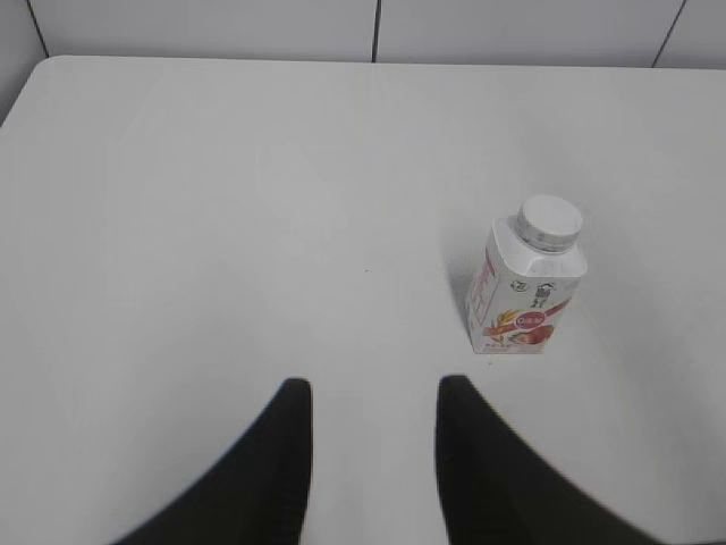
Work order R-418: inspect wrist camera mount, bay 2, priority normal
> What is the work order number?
R-418
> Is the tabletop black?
No, the tabletop is white.
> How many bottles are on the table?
There is one bottle on the table.
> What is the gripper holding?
The gripper isn't holding anything.
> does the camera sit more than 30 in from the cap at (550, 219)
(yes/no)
No
